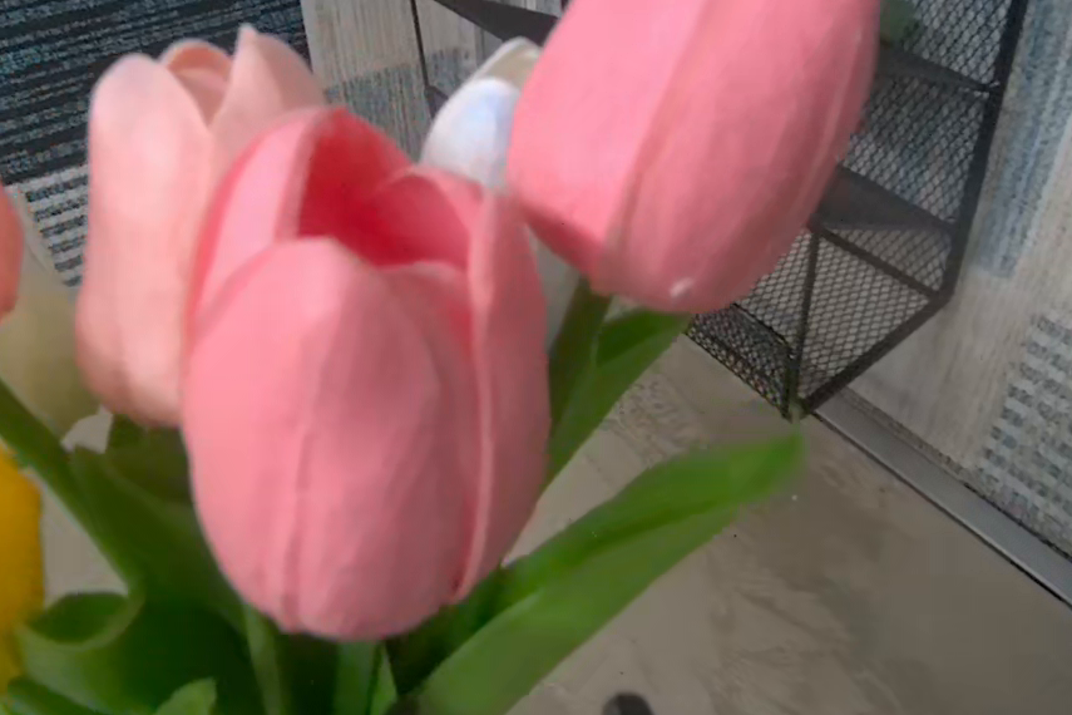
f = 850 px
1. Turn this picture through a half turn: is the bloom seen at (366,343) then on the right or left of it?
right
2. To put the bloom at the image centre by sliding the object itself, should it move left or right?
right
